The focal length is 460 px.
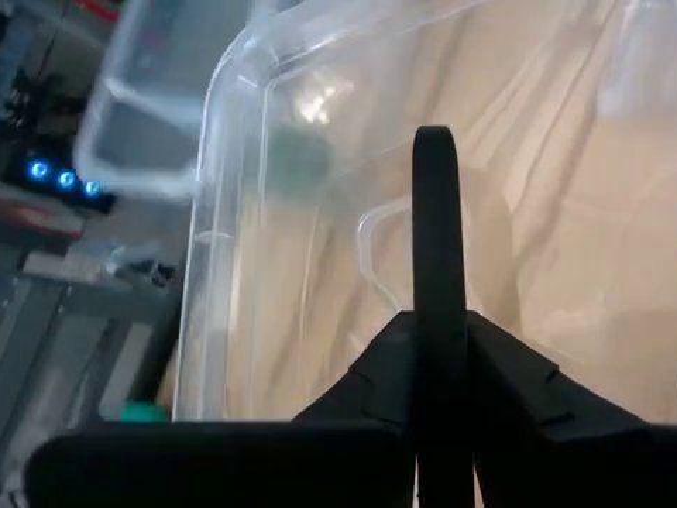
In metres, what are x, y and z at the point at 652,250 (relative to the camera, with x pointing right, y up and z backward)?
(0.176, 0.002, -0.238)

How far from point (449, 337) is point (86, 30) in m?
3.29

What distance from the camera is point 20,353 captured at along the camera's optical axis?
3.757 ft

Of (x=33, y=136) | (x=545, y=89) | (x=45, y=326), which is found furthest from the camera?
(x=33, y=136)

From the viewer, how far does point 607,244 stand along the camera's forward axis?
25.4cm

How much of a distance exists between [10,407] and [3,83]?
2090 mm

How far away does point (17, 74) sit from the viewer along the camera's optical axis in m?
2.57

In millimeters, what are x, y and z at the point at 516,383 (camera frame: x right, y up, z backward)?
(27, -20, -66)

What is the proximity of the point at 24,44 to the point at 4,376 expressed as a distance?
87.35 inches

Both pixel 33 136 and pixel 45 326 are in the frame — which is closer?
pixel 45 326

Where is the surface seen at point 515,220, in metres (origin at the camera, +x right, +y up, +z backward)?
(0.119, 0.022, -0.295)

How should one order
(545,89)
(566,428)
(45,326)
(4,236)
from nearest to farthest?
(566,428) < (545,89) < (45,326) < (4,236)

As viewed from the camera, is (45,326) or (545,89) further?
(45,326)

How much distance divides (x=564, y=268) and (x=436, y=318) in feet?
0.72

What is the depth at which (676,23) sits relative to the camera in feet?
0.85

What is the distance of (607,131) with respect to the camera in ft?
0.89

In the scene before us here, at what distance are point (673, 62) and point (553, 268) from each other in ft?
0.47

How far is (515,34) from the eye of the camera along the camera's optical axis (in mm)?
331

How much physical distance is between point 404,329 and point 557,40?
0.31 m

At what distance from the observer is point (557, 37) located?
0.31m

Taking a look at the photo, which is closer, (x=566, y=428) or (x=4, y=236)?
(x=566, y=428)

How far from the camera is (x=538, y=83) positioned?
30.9cm

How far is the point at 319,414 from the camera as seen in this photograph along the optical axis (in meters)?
0.06
